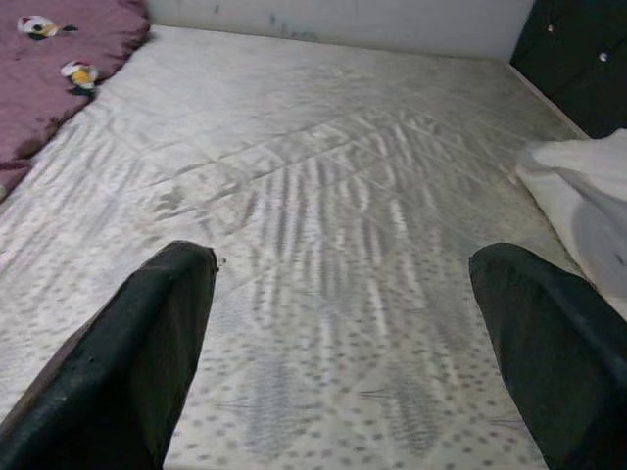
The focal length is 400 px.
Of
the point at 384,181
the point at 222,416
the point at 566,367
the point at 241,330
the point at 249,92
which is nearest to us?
the point at 566,367

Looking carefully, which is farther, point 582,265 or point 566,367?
point 582,265

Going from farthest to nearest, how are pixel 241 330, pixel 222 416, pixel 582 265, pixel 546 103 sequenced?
pixel 546 103 → pixel 582 265 → pixel 241 330 → pixel 222 416

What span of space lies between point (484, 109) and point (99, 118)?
3.026 feet

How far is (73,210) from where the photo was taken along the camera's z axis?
60.9 centimetres

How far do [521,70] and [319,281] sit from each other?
1126 millimetres

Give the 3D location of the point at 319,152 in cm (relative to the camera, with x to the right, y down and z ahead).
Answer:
(1.0, -15.8, 80.8)

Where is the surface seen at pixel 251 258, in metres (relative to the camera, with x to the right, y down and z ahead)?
(-0.091, 0.038, 0.575)

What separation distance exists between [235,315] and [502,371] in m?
0.436

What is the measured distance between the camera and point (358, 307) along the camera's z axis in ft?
1.740

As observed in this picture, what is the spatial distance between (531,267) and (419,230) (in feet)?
1.954

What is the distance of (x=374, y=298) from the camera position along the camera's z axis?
547mm

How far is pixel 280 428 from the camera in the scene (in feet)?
1.336

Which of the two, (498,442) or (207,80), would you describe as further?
(207,80)

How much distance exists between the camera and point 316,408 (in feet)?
1.397

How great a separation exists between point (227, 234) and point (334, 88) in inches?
24.02

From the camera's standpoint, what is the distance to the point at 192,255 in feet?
0.285

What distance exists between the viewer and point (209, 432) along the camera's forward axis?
396 mm

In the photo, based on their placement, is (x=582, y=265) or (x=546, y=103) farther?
(x=546, y=103)

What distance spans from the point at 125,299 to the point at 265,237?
0.542 meters

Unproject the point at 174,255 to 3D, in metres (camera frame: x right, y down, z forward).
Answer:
(-0.029, 0.005, 0.084)

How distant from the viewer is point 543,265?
0.082 meters

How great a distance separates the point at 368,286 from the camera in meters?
0.560
